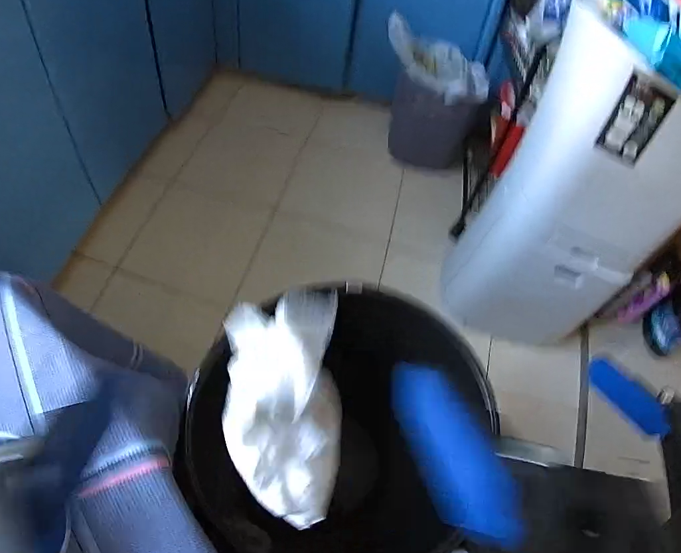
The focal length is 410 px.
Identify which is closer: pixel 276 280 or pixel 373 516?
pixel 373 516

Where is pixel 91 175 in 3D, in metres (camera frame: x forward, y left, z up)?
(0.800, 0.566, 0.237)

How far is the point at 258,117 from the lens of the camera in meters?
1.190

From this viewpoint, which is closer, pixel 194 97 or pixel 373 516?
pixel 373 516

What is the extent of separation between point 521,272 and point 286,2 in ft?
3.214

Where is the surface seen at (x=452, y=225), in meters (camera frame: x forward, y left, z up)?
(1.079, -0.306, 0.134)

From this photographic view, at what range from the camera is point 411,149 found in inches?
44.30

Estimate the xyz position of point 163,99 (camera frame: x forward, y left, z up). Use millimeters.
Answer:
(995, 480, 504)

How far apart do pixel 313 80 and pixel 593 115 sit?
3.314ft

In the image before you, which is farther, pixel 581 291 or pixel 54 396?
pixel 581 291

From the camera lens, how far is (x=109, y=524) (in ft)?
0.462

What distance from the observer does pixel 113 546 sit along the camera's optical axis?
136 mm

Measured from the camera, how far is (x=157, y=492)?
155mm

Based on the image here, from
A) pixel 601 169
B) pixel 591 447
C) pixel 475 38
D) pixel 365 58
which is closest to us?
pixel 601 169

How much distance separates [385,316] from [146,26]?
931mm

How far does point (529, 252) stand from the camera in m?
0.686

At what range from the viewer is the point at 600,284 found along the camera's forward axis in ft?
2.256

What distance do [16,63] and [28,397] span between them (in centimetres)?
64.0

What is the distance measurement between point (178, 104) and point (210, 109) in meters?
0.119

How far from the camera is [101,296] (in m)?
0.809

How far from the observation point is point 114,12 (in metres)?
0.648

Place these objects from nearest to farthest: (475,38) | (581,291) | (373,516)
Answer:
(373,516)
(581,291)
(475,38)

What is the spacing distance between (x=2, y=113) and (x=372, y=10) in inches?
38.48
